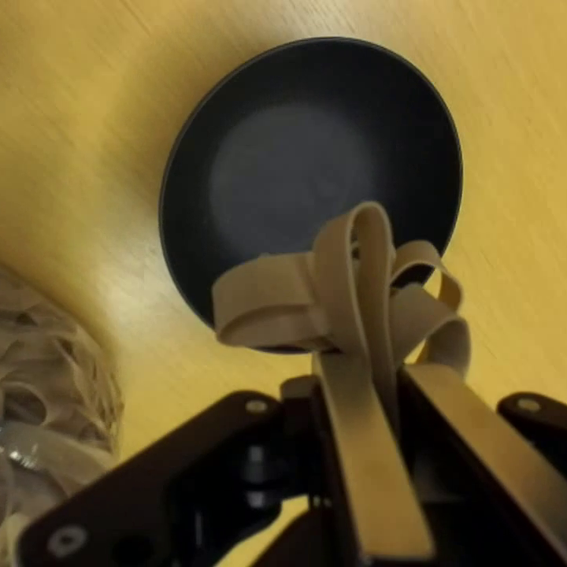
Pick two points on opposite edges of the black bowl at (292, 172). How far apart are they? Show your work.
Physical span ≈ 16.1 cm
Edge pixels: (158, 214), (452, 120)
Span in pixels = √((452 - 158)² + (214 - 120)²) = 309 px
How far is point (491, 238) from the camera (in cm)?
42.3
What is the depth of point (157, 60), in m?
0.32
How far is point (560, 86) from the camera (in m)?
0.38
